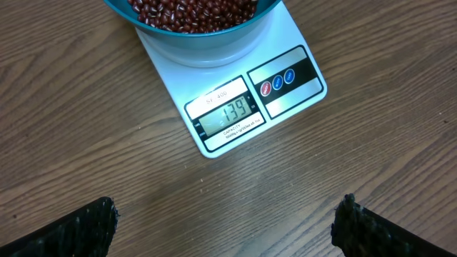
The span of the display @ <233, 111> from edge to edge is 2cm.
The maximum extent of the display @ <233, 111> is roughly 5cm.
